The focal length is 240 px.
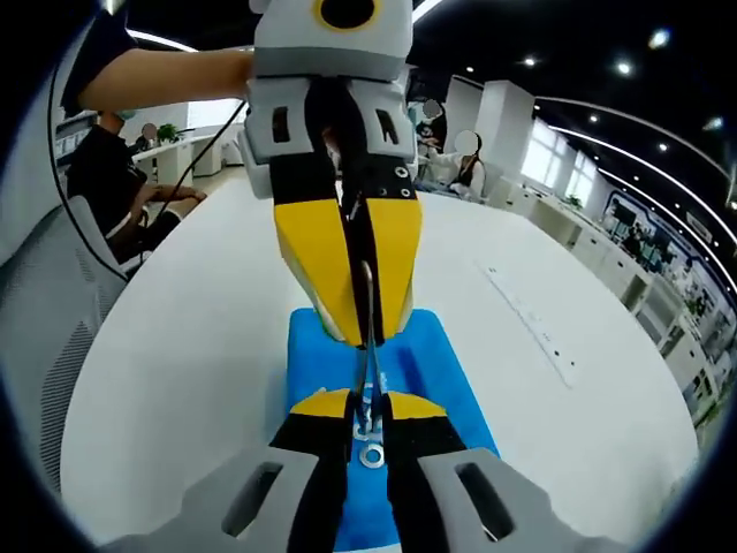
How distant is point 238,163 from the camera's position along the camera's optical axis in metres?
3.605

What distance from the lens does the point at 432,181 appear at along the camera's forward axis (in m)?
2.162

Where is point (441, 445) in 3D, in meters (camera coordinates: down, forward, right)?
(0.051, 0.062, 0.022)

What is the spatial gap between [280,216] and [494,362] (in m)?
0.261

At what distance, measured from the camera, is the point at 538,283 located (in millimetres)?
417

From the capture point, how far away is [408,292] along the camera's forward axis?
81 millimetres

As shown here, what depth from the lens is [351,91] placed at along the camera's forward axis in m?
0.095

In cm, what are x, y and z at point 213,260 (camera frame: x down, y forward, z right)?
(-3.0, 29.4, -22.2)

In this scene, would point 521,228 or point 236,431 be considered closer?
point 236,431

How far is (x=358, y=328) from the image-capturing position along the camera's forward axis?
74 millimetres

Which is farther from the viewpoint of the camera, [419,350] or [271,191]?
[419,350]

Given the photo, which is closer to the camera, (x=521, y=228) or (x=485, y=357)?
(x=485, y=357)

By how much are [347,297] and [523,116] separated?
4740mm

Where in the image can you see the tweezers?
[366,381]

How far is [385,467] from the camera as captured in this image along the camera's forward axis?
138 millimetres

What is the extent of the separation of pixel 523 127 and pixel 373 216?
185.67 inches

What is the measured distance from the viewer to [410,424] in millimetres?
76

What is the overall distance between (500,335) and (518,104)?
4.516 meters
